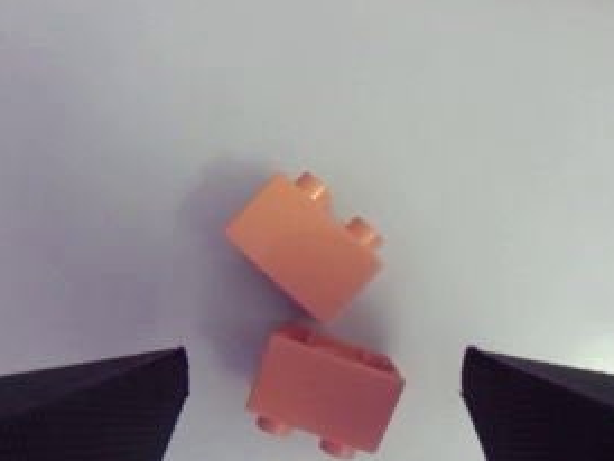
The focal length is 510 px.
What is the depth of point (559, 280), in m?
0.14
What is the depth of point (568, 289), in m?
0.14
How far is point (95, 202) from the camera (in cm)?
14.4
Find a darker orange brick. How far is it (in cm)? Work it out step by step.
Location: (326, 383)
Edge pixels: (260, 364), (390, 415)
Apparent span = sqrt((390 - 260)**2 + (415 - 364)**2) = 140 px
Physical span ~ 3.1 cm
Depth = focal length * physical span / apparent span = 510 * 3.1 / 140 = 11.3 cm
